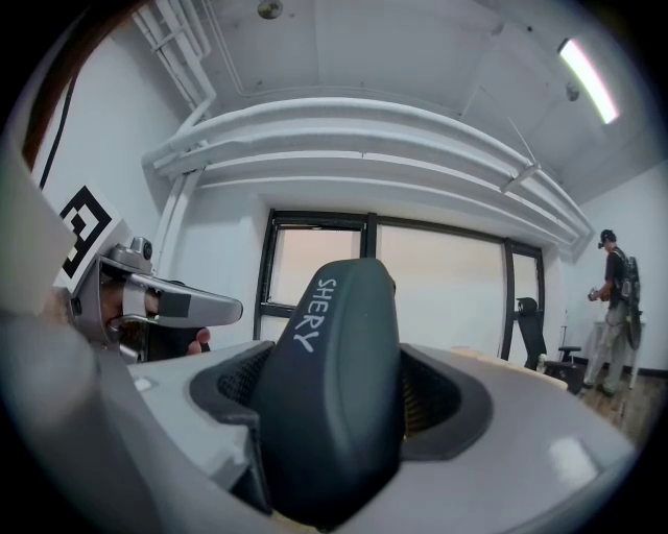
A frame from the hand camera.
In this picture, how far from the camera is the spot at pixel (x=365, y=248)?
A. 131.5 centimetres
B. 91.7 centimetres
A. 131.5 centimetres
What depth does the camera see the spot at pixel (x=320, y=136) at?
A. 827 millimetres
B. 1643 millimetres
A. 827 millimetres
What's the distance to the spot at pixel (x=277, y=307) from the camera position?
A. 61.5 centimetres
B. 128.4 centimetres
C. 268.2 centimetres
B. 128.4 centimetres
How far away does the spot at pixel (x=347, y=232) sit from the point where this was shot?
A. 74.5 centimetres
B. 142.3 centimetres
B. 142.3 centimetres
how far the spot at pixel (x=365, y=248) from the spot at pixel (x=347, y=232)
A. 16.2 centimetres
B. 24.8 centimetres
B. 24.8 centimetres
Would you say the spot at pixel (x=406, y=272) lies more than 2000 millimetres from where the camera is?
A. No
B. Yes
A. No
